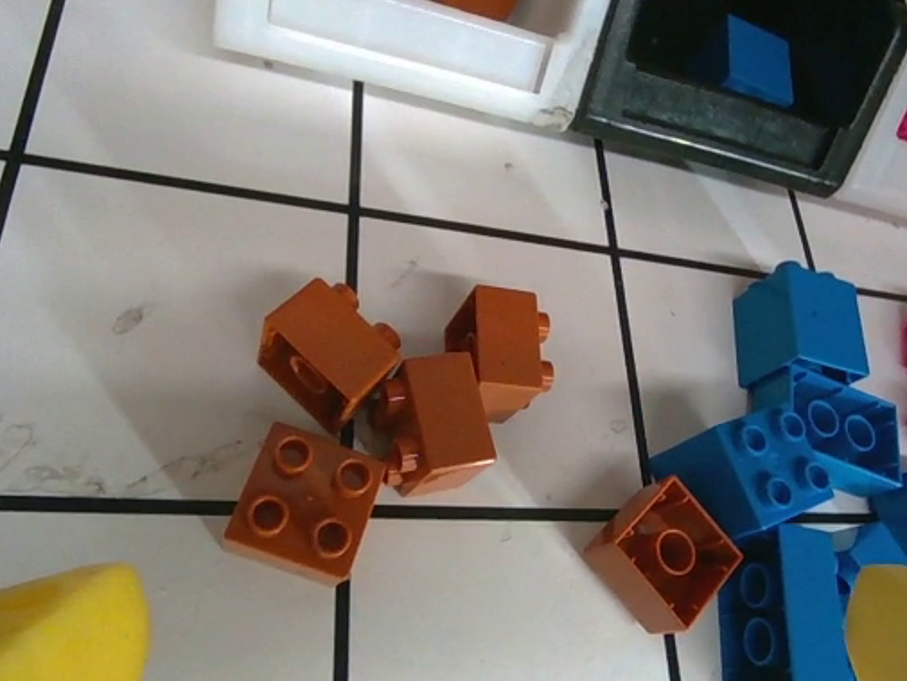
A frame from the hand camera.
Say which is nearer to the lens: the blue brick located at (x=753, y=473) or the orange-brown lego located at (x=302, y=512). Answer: The orange-brown lego
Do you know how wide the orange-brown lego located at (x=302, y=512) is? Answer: 3.1 centimetres
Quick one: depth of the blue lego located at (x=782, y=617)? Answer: 20.7 centimetres
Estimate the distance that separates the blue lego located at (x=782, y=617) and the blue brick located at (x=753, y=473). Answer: 4.4 centimetres
